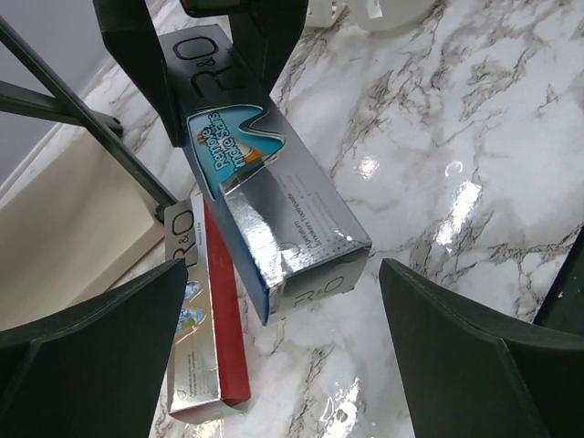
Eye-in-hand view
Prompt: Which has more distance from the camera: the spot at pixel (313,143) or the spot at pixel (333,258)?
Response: Farther: the spot at pixel (313,143)

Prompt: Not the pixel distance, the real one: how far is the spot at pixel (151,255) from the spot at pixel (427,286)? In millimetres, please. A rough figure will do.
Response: Just about 351 millimeters.

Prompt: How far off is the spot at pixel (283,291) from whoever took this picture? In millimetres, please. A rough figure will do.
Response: About 135 millimeters.

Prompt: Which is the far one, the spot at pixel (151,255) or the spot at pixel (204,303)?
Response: Looks like the spot at pixel (151,255).

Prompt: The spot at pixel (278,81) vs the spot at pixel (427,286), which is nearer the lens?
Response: The spot at pixel (427,286) is closer.

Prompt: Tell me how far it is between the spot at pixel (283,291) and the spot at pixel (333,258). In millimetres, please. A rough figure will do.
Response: approx 23 millimeters

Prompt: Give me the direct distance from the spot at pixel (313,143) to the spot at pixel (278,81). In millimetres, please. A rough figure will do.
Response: Just about 115 millimeters.

